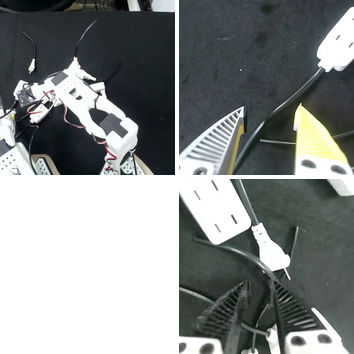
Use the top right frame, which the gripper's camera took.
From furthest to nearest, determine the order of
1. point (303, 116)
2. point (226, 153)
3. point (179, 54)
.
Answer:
point (179, 54)
point (303, 116)
point (226, 153)

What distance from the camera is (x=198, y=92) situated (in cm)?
17.6

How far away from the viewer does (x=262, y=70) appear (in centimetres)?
17.0

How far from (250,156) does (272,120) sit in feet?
0.125

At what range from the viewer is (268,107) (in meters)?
0.160

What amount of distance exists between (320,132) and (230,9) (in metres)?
0.168

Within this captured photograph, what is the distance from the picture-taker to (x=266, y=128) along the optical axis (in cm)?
15.5

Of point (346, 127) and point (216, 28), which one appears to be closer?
point (346, 127)

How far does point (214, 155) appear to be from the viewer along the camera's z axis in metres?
0.082

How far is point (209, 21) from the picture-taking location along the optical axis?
0.645 feet

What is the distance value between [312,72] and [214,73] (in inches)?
4.03

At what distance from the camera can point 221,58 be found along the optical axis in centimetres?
18.2

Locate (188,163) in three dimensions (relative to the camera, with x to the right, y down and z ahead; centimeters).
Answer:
(-3.4, 3.4, 7.1)

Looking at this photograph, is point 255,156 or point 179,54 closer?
point 255,156

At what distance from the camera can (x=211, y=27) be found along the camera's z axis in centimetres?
19.4

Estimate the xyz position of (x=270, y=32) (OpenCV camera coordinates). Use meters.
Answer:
(0.004, -0.060, 0.180)

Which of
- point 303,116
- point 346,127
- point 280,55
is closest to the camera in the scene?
point 303,116

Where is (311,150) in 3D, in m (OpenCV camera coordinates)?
(0.025, 0.035, 0.094)

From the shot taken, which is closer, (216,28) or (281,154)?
(281,154)

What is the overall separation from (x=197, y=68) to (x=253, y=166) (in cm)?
11.9

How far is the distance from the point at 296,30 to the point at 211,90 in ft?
0.359

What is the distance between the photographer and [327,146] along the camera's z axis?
95mm

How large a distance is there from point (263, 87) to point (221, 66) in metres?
0.054
